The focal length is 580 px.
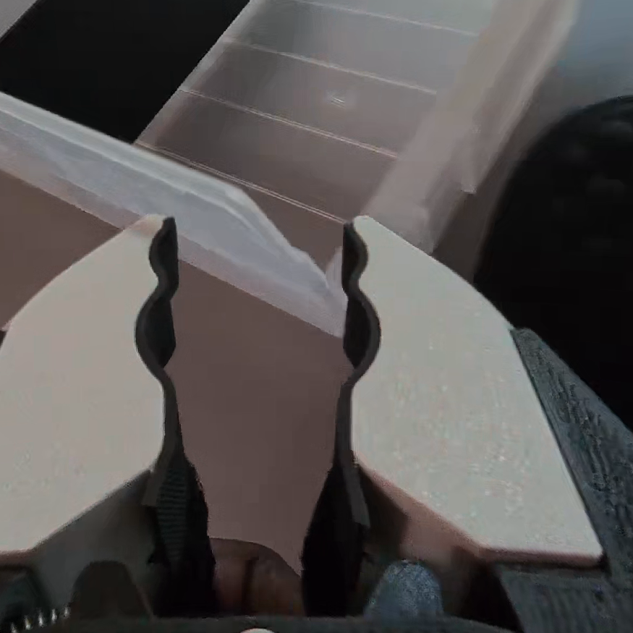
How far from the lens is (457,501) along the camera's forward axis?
2.80 inches

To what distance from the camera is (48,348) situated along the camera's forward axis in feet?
0.284

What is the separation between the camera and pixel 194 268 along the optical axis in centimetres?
22.7

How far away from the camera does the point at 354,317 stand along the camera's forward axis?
0.103 metres

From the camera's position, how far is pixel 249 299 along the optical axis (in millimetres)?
216

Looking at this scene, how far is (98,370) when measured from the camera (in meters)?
0.084

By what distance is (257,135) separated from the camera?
24.7 centimetres

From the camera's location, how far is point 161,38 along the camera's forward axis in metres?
0.241
